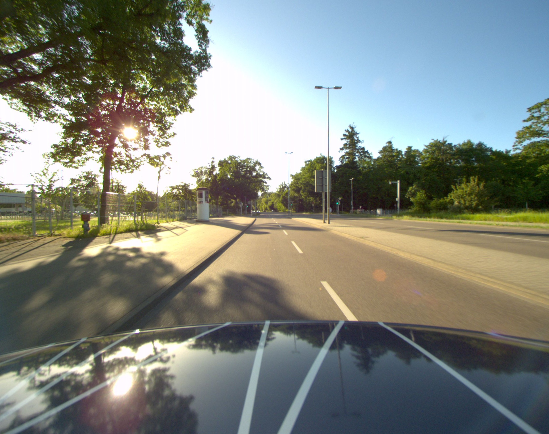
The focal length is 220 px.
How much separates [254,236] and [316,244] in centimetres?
451

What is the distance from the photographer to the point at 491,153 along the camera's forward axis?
69749 mm

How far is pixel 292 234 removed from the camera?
15209mm

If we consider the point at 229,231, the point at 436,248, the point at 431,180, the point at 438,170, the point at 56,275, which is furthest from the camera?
the point at 438,170

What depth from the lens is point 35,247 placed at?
8.39 meters

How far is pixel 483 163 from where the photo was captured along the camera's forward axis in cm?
6524

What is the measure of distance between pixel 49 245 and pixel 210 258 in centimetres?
725

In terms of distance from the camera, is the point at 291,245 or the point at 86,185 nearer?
the point at 291,245

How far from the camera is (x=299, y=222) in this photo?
28165 millimetres

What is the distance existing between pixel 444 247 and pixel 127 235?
1600cm

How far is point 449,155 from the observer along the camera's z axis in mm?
66820

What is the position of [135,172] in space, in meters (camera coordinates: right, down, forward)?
(-14.39, -4.54, 22.12)

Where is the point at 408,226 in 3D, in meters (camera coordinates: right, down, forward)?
(11.58, 0.80, 19.48)

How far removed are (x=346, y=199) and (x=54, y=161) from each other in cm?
6163

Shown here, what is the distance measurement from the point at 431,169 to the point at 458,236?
75.1 meters

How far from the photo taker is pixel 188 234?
13.8 metres

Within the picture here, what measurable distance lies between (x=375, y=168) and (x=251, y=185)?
40.0 metres

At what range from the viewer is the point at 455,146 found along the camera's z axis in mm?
67188

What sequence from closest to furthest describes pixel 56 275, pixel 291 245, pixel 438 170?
pixel 56 275, pixel 291 245, pixel 438 170

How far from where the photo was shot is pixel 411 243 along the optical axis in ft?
30.9

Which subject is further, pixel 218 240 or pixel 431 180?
pixel 431 180

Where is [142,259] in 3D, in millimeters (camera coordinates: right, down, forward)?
(-4298, 1359, 7000)
